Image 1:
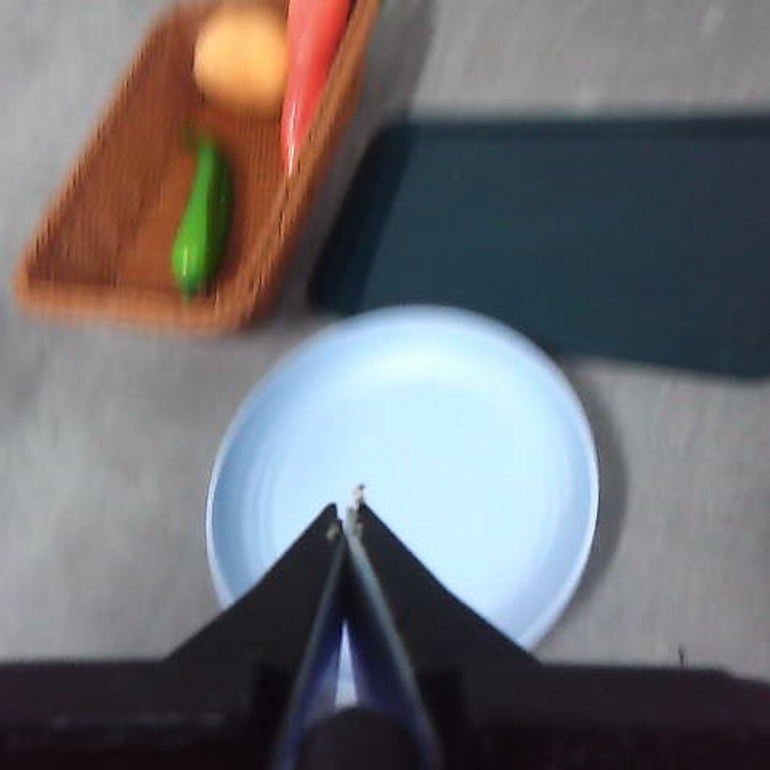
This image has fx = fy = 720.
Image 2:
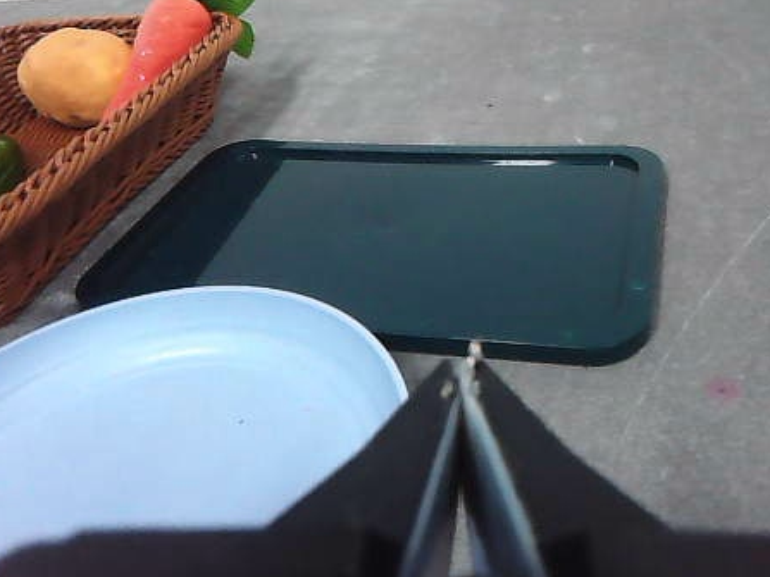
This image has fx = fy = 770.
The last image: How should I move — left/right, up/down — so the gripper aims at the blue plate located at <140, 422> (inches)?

The offset is 4.9 inches left and 4.1 inches down.

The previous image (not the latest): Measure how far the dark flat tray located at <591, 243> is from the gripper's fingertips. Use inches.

Roughly 12.6 inches.

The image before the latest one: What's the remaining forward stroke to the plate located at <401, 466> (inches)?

Close to 9.3 inches.

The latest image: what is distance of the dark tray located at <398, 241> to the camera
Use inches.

I'd say 15.0 inches.

